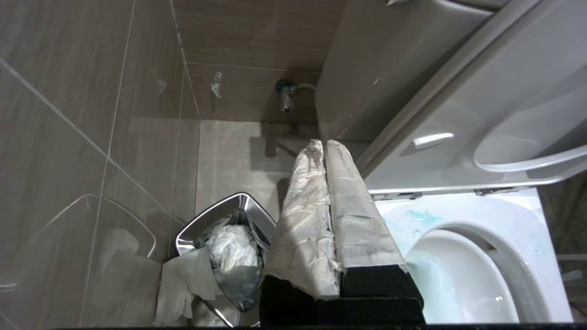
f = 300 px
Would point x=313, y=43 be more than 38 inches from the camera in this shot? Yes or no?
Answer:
No.
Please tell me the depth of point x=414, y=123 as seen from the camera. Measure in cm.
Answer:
The camera is separated from point x=414, y=123 by 31.6 centimeters.
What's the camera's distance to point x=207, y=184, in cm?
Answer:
Relative to the camera, point x=207, y=184 sits at a depth of 87.1 centimeters.
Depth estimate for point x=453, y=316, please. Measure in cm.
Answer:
Point x=453, y=316 lies at roughly 60.4 centimeters from the camera.
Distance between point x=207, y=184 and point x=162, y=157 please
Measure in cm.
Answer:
Taking depth into account, point x=207, y=184 and point x=162, y=157 are 37.6 centimeters apart.
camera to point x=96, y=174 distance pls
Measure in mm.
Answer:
Seen from the camera, point x=96, y=174 lies at a depth of 256 millimeters.
